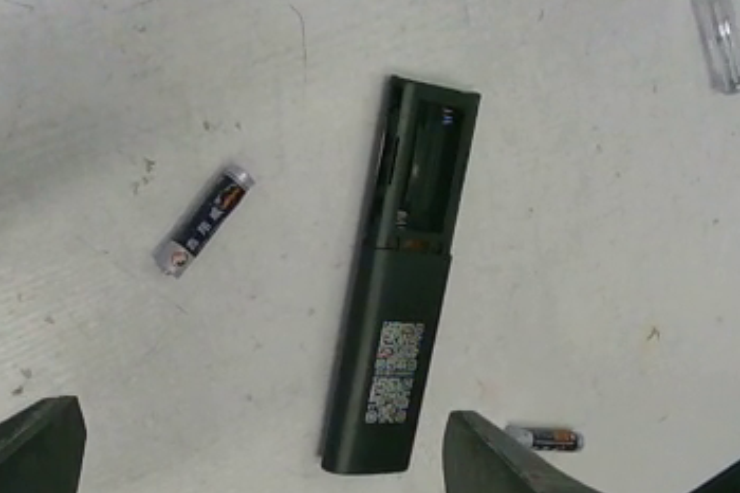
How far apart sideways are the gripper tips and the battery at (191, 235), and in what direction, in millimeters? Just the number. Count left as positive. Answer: 29
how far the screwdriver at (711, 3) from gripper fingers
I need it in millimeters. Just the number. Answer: 323
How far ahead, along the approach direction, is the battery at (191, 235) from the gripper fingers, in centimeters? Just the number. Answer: 11.7
